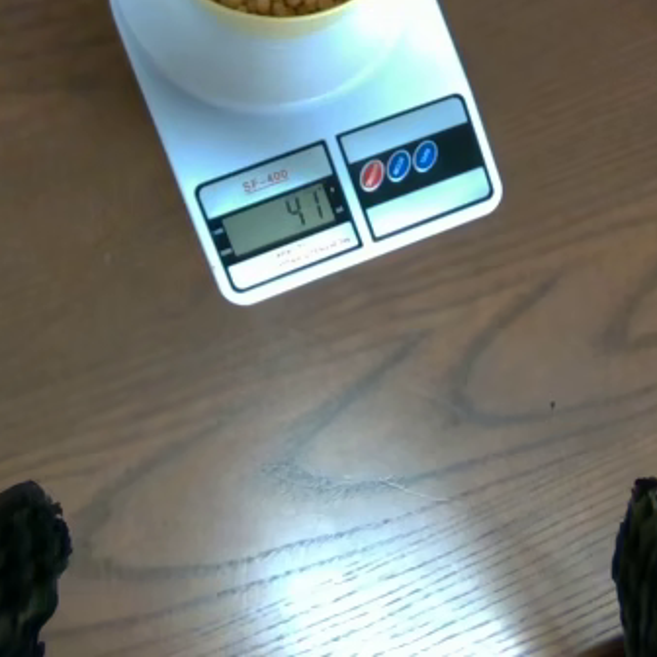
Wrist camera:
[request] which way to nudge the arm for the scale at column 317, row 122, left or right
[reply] Left
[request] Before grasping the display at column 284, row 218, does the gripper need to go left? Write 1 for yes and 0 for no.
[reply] 1
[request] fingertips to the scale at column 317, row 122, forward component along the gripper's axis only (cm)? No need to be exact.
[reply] 24 cm
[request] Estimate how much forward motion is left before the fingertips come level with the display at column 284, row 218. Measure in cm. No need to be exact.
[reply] 23 cm
